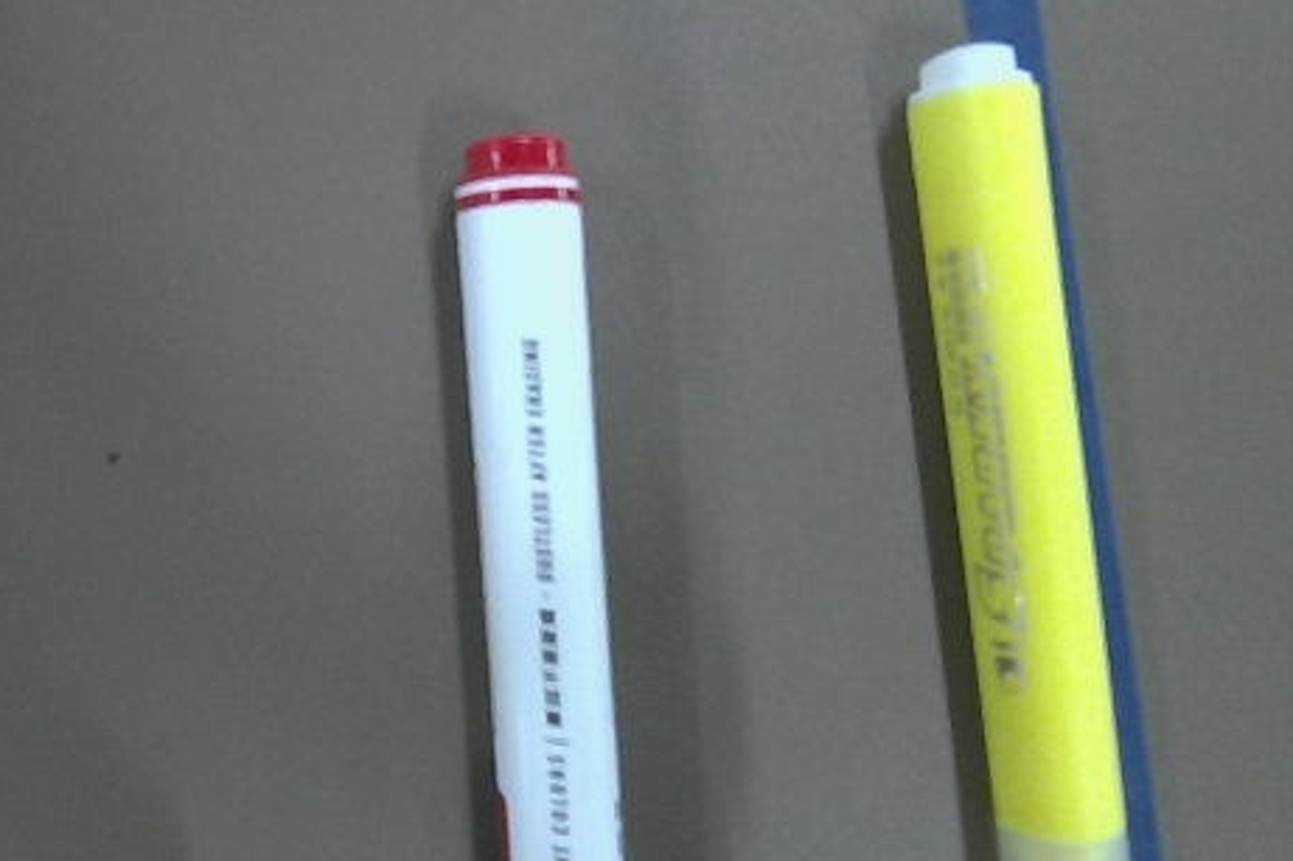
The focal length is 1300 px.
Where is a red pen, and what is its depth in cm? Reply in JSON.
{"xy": [545, 629], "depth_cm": 15.9}
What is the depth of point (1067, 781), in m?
0.16
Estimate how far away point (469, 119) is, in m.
0.17
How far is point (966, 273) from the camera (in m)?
0.16
